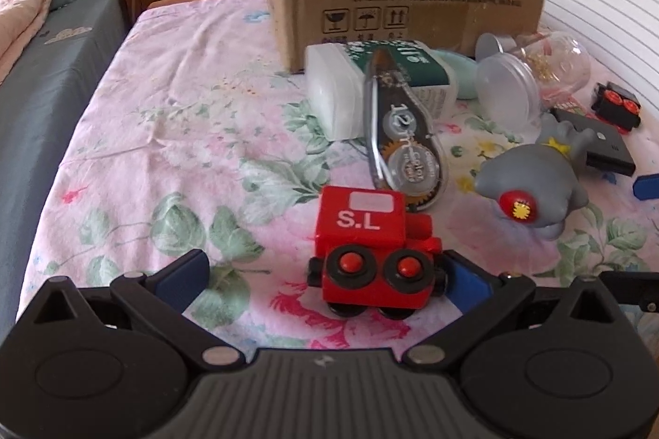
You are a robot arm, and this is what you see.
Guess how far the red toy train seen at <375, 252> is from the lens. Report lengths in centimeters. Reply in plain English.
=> The red toy train seen at <375, 252> appears at a camera distance of 12.5cm.
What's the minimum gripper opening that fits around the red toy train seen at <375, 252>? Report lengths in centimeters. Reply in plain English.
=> Edge to edge, the red toy train seen at <375, 252> spans 4.5cm.
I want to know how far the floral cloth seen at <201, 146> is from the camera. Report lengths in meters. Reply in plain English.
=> The floral cloth seen at <201, 146> appears at a camera distance of 0.208m.
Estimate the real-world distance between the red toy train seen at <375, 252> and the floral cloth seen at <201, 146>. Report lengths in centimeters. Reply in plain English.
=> Measured in 3D, the distance from the red toy train seen at <375, 252> to the floral cloth seen at <201, 146> is 13.4cm.
